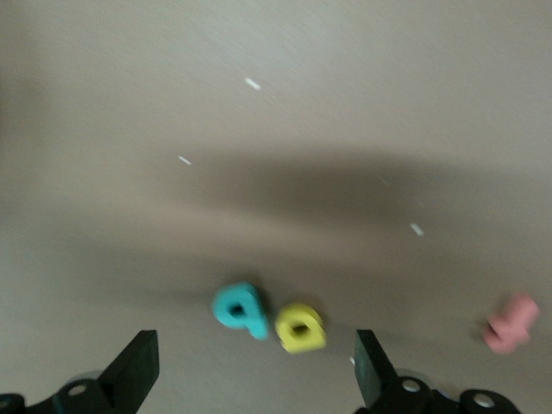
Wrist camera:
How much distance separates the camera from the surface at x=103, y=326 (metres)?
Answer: Approximately 0.205 meters.
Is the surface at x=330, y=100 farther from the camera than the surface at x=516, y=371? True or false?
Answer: False.
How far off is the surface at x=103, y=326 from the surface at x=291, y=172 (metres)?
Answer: Approximately 0.151 meters.
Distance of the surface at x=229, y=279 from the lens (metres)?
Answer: Approximately 0.188 meters.
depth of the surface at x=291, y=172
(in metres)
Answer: Approximately 0.167 meters.
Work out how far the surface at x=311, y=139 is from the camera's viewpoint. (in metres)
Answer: Approximately 0.161 meters.
